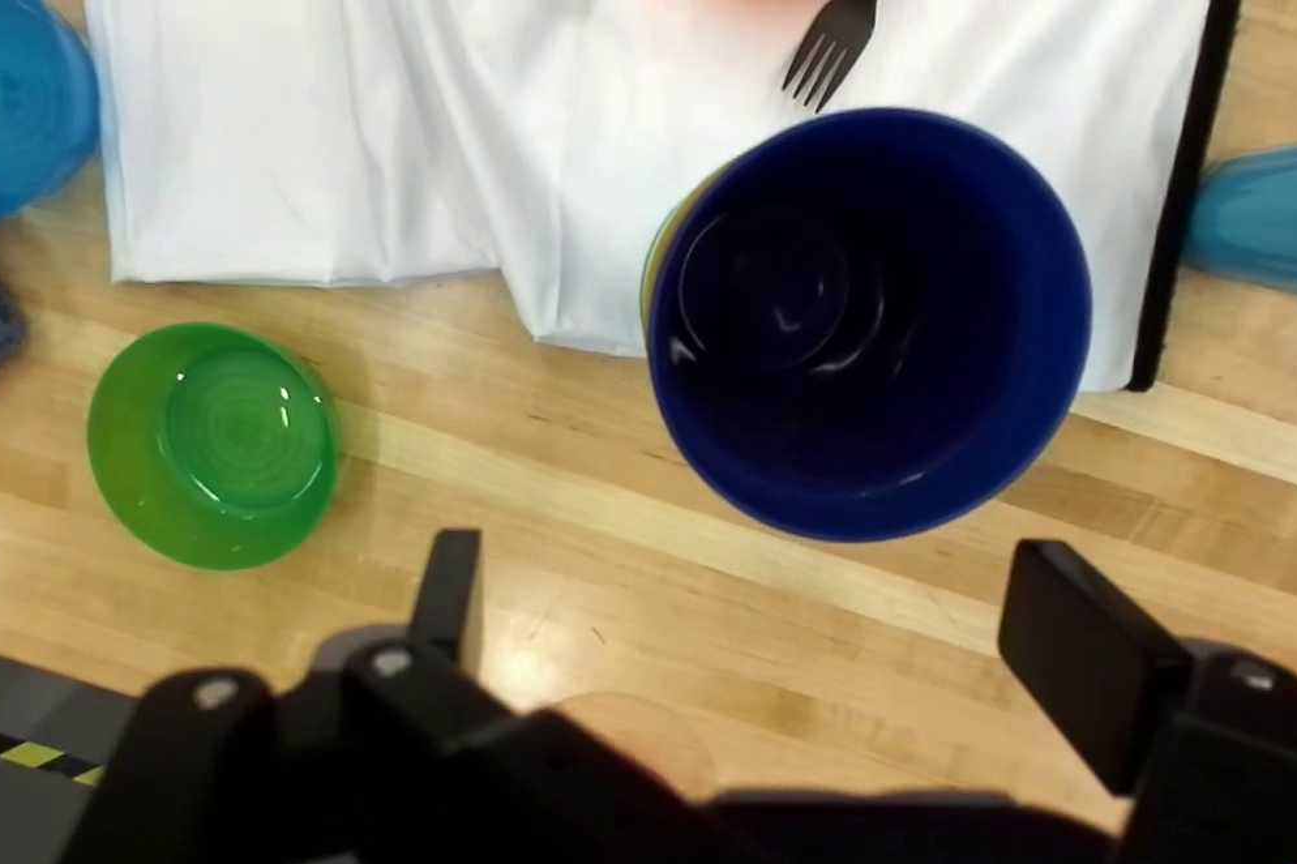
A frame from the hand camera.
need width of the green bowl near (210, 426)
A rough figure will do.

approx. 118 mm

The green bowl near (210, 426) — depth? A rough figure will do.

approx. 491 mm

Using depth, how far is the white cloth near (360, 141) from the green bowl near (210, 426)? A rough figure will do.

approx. 165 mm

